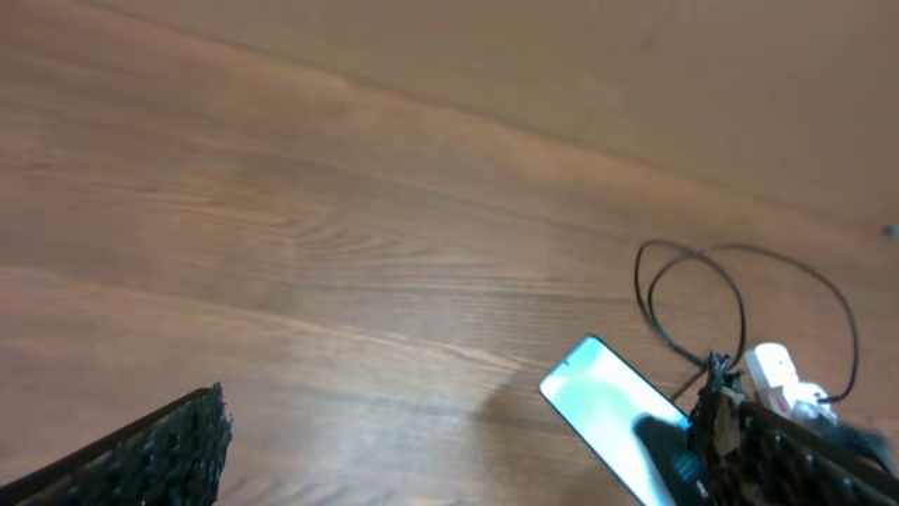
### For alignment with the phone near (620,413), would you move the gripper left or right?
right

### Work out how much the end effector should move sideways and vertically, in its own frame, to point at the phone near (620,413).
right 5.6 inches and down 8.5 inches

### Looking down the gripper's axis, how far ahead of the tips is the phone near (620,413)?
8.4 inches

